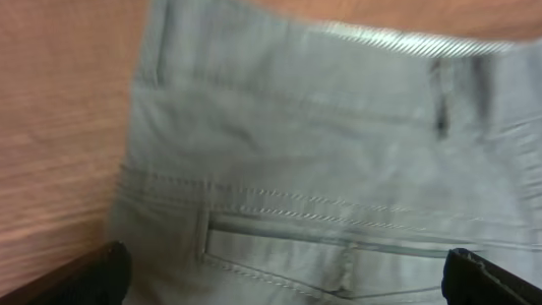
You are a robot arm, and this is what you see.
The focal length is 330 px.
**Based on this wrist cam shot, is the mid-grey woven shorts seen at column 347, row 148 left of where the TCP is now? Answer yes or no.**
no

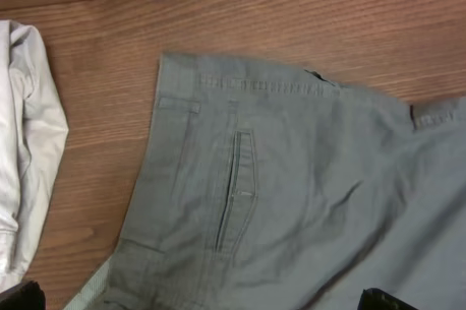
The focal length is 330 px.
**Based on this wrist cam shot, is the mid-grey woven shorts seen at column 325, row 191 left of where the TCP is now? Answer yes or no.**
no

